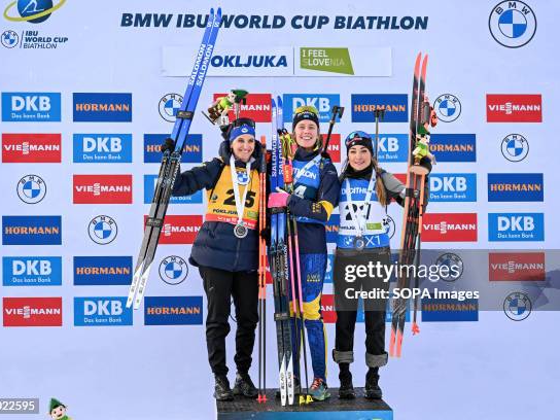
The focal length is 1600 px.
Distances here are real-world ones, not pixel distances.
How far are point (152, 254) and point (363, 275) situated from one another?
4.02 feet

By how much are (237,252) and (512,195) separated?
106 inches

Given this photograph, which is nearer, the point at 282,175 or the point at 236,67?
the point at 282,175

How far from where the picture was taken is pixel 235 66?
10.3 metres

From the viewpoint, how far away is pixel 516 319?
34.9 ft

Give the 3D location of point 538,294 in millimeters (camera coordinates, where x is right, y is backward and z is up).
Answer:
(1730, -10692, -568)

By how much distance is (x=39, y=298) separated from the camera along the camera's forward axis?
10.2 meters

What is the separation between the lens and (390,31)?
411 inches

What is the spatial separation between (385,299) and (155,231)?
1.34 metres

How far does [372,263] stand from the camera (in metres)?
8.68

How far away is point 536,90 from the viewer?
1059cm

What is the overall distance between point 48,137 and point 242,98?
6.09 feet

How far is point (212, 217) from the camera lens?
28.5 ft

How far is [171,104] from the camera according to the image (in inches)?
407

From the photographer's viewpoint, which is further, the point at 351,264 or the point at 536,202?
the point at 536,202

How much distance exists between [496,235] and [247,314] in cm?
247

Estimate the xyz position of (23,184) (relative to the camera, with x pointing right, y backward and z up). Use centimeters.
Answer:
(-164, -1022, 16)

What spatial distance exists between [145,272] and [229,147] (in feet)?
2.76

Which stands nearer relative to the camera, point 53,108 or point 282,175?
point 282,175

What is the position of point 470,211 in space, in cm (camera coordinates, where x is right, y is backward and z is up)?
(126, -1057, -1)

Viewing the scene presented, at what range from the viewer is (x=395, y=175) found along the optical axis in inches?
413
